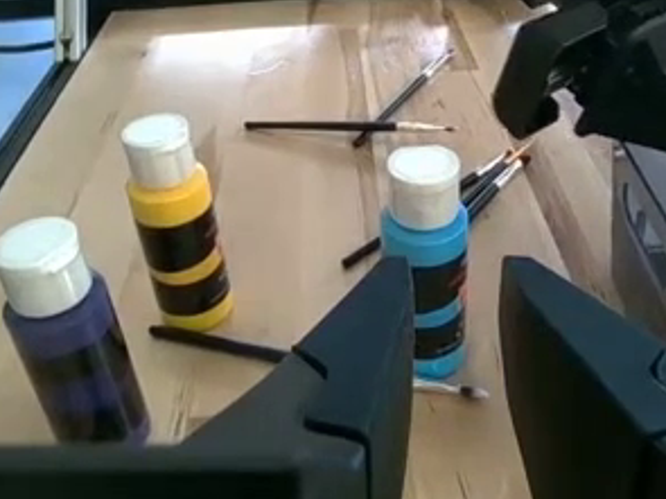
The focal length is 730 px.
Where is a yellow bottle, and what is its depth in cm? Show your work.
Location: (168, 188)
Endpoints: (138, 234), (214, 213)
Size in pixels = √((214 − 138)² + (234 − 213)²) = 79 px
Actual size ≈ 3.3 cm
Depth = focal length × actual size / size in pixels = 730 × 3.3 / 79 = 30.5 cm
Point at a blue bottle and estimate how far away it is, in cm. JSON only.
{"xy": [423, 220], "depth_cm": 26.6}
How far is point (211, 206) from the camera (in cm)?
31.7
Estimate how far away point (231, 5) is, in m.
0.692
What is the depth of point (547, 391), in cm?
8.1
